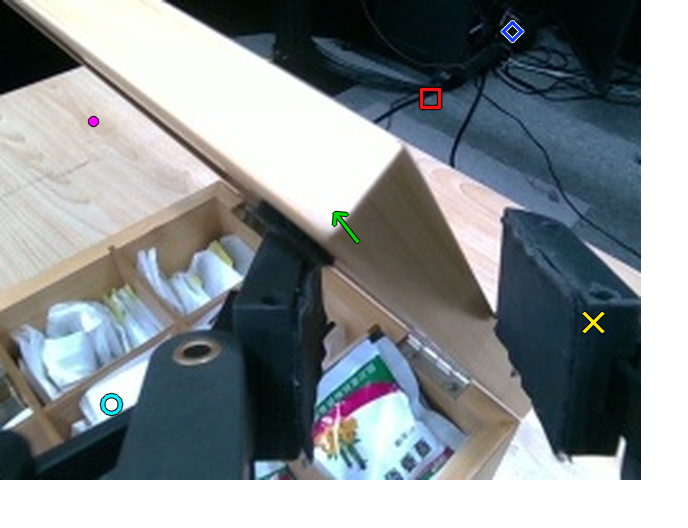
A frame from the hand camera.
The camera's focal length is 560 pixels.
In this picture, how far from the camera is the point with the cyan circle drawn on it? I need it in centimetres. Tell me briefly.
Roughly 26.3 cm from the viewpoint.
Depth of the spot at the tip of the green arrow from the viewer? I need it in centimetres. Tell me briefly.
Somewhere near 6.4 cm.
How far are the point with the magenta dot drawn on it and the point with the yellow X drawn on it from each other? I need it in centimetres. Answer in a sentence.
That's roughly 54.6 cm.
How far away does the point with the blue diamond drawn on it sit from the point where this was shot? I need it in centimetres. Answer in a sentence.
The camera is 184.7 cm from the point with the blue diamond drawn on it.
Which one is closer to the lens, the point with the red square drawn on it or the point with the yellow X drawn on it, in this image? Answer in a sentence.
The point with the yellow X drawn on it is the nearer one.
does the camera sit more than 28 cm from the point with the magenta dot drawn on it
Yes.
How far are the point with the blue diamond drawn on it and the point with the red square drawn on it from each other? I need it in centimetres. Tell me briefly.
Close to 41.7 cm.
